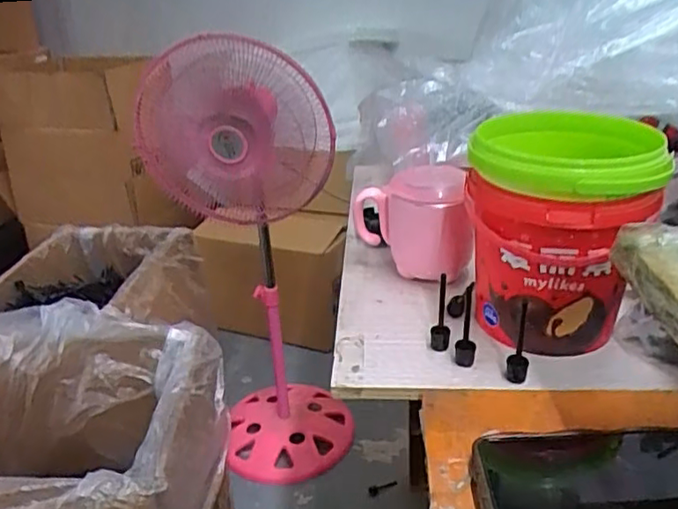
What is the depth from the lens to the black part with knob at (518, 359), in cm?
43.2
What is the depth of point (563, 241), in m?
0.41
